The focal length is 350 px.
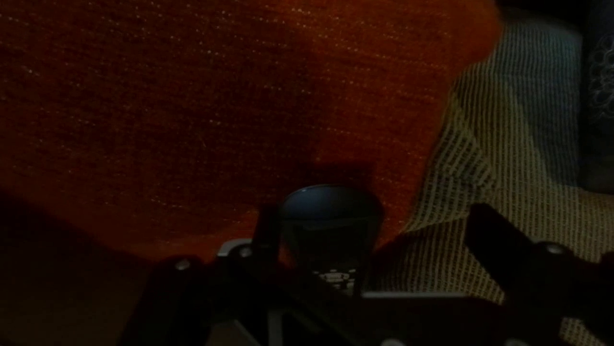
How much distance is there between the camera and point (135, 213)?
245 mm

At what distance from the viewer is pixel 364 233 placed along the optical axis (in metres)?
0.206

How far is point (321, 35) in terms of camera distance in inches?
8.42

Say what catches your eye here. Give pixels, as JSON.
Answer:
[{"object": "black remote controller", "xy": [331, 240]}]

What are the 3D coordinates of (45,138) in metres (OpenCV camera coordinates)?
(-0.164, -0.023, 0.220)

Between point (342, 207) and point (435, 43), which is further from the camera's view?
point (435, 43)

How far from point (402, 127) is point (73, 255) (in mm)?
354

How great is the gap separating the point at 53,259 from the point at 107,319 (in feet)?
0.280

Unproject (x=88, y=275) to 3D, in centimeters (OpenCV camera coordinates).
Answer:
(-23.3, 10.6, 37.3)

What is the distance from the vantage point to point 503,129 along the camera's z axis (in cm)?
35.8

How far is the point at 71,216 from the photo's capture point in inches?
11.15

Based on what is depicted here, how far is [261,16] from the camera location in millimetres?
214

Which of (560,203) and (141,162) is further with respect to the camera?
(560,203)

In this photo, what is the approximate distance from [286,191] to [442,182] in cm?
10.1

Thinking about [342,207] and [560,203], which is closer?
[342,207]

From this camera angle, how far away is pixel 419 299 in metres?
0.095

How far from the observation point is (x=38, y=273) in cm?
37.0

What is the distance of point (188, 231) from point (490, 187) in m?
0.203
